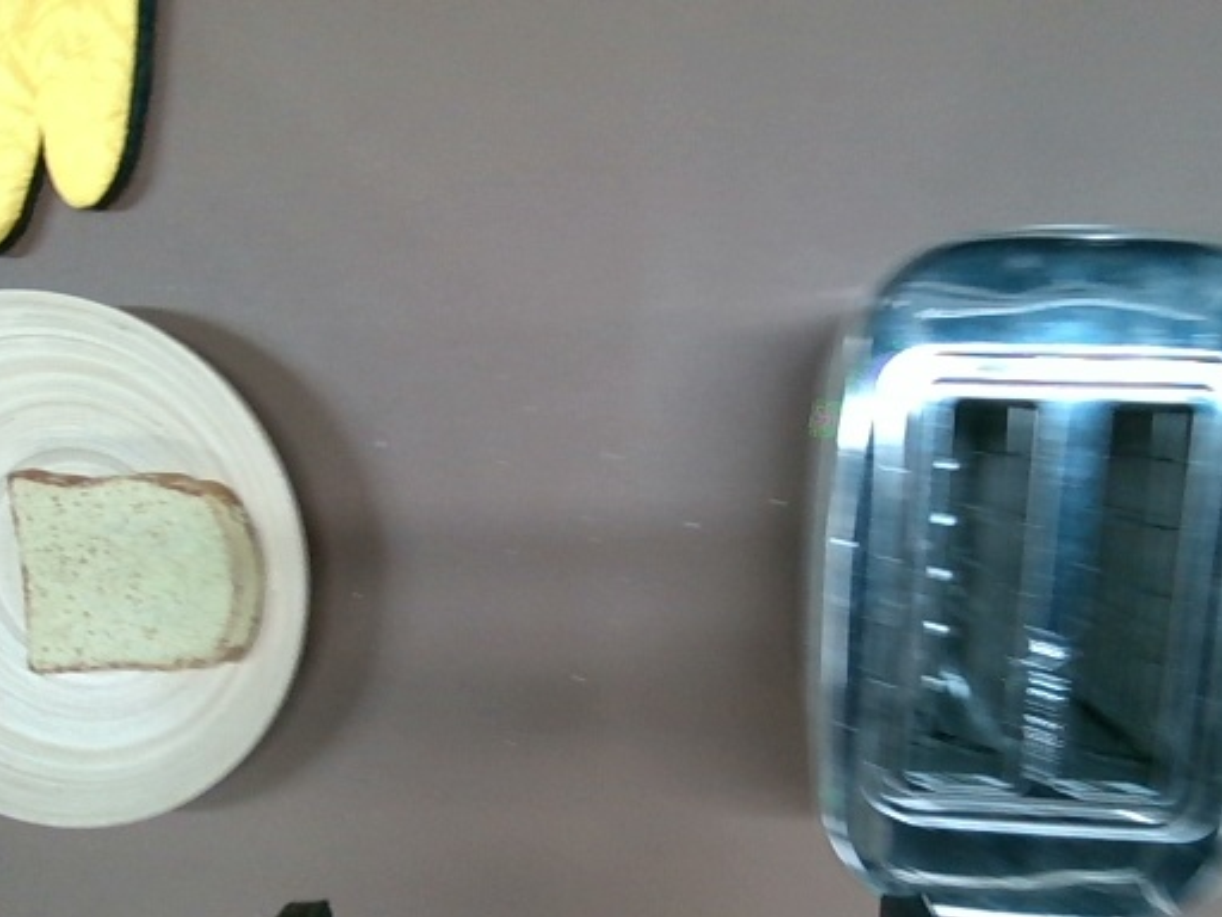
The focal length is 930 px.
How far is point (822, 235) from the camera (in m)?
0.476
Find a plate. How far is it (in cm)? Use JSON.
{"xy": [20, 380], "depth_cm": 50.5}
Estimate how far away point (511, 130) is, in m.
0.484
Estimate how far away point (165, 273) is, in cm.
51.7
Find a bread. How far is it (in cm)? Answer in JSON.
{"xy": [142, 562], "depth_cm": 51.9}
